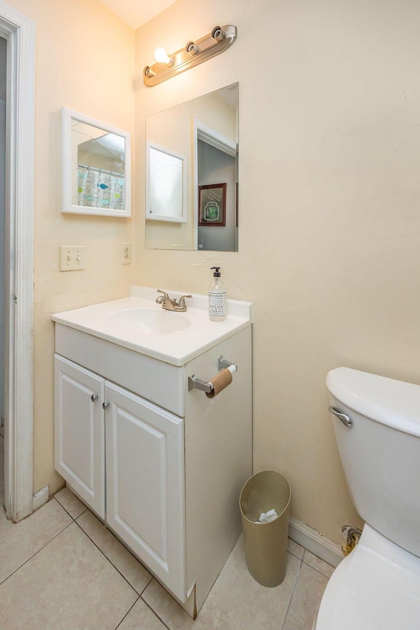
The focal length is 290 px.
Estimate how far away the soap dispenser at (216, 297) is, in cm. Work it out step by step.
Edge pixels: (217, 266), (217, 320)
Real size ~ 21.8 cm
Apparent size = 320 - 266 = 54 px
Depth = focal length * real size / apparent size = 290 * 21.8 / 54 = 117.1 cm
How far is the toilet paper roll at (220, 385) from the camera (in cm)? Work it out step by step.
Edge pixels: (205, 395), (231, 372)
Real size ~ 9.7 cm
Apparent size = sqrt((231 - 205)**2 + (395 - 372)**2) = 35 px
Depth = focal length * real size / apparent size = 290 * 9.7 / 35 = 80.4 cm
